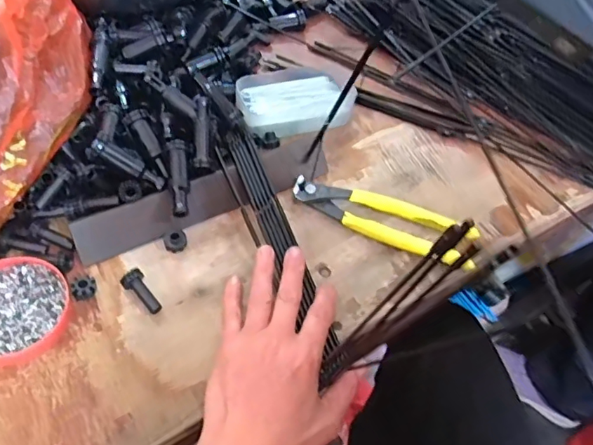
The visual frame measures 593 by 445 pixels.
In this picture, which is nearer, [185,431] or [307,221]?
[185,431]

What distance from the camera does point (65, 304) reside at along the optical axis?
1.269 ft

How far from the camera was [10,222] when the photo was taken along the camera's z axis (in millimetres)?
417

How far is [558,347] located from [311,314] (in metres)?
0.888

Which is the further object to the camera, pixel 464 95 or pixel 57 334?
pixel 464 95

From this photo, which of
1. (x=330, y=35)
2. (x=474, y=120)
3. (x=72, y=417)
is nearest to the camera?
(x=72, y=417)

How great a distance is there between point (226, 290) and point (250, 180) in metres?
0.105

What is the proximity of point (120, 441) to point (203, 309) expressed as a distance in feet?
0.368

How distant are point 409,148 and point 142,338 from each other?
335mm

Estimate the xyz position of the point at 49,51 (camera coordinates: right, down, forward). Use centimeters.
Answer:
(-21.7, -15.0, 44.8)

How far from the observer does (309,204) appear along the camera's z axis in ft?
1.593

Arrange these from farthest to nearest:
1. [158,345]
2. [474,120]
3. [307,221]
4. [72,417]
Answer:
[474,120]
[307,221]
[158,345]
[72,417]

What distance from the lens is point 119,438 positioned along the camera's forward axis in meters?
0.344

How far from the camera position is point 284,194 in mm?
482

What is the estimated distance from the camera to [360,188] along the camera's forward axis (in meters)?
0.513

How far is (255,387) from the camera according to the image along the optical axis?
34.7 cm

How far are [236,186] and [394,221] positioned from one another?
0.149 meters

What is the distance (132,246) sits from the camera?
43.6cm

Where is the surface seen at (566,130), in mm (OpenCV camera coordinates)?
(289, -99, 581)

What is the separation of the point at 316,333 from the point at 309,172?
0.574 feet

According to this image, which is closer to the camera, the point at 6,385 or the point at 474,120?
the point at 6,385

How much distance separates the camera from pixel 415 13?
26.75 inches

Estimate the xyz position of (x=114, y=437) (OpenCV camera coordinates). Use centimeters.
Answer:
(-12.2, 14.4, 34.4)
